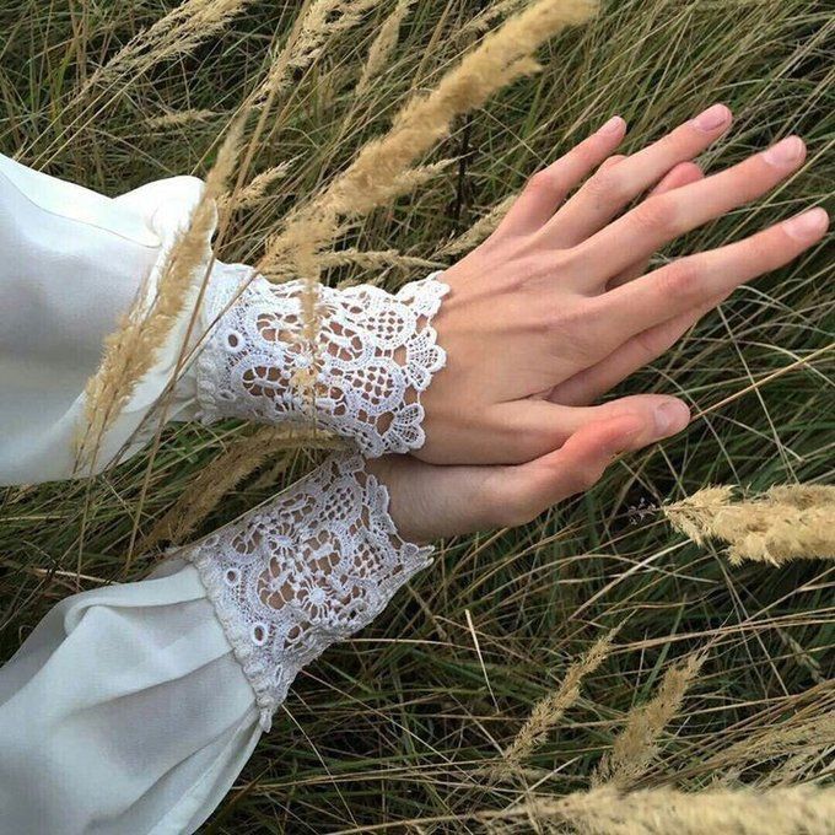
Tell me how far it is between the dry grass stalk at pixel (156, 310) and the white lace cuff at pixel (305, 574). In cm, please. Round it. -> 14
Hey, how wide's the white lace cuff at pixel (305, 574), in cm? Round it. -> 8
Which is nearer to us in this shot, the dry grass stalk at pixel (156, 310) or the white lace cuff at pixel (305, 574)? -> dry grass stalk
